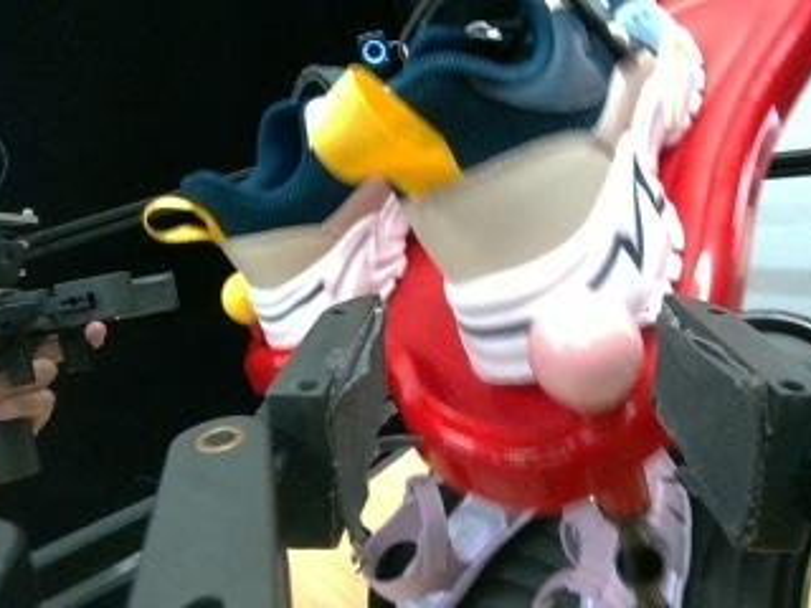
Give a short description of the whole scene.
A pair of sneakers with dark blue, beige and white parts and yellow heel loops rests on a glossy red holder. Dark gripper jaws are in the foreground, and another gripper-like device with a hand on it is at the left against a dark background.
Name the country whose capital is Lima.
Peru
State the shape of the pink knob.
Round, like a ball
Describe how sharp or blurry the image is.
Somewhat blurry
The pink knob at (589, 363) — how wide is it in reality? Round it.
3 cm
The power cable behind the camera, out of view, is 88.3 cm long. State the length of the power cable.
88.3 cm
